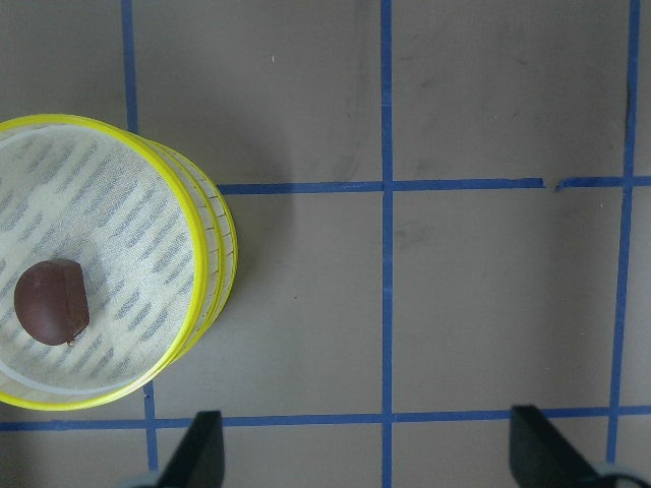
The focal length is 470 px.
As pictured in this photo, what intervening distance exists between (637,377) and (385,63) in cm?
41.2

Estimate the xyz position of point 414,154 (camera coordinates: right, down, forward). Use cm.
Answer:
(8.0, -8.4, 45.6)

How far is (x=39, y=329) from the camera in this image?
34.0 centimetres

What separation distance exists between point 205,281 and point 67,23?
0.30 meters

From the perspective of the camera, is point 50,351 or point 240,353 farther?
point 240,353

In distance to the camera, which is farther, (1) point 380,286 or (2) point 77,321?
(1) point 380,286

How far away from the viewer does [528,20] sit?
0.44 meters

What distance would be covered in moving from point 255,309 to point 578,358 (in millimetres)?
334

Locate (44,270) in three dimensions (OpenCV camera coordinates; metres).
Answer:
(-0.208, 0.022, 0.340)

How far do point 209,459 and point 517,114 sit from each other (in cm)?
42.8

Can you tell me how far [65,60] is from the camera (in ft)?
1.45

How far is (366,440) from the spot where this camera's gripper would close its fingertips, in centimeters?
36.4

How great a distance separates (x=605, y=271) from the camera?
1.550ft

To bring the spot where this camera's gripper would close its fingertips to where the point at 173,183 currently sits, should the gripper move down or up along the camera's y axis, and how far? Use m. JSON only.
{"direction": "up", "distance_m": 0.101}

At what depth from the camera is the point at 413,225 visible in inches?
18.27

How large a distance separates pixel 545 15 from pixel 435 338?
1.078 ft

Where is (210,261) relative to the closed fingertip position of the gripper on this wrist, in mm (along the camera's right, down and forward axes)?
(-102, -44, 192)

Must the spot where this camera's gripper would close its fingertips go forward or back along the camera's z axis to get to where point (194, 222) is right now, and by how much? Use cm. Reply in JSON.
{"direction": "forward", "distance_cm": 17.8}

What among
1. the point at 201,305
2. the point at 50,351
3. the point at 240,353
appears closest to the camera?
the point at 201,305

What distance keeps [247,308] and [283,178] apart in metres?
0.14

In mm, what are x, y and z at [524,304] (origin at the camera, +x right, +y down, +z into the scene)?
(195, 64, 475)

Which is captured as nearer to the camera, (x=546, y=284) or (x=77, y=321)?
(x=77, y=321)

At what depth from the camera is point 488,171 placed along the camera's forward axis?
0.46 meters

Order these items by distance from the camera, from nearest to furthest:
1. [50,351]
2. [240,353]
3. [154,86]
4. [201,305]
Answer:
[201,305] → [50,351] → [154,86] → [240,353]

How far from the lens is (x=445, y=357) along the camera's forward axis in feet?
1.58

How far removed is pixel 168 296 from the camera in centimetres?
37.7

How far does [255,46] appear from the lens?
0.44m
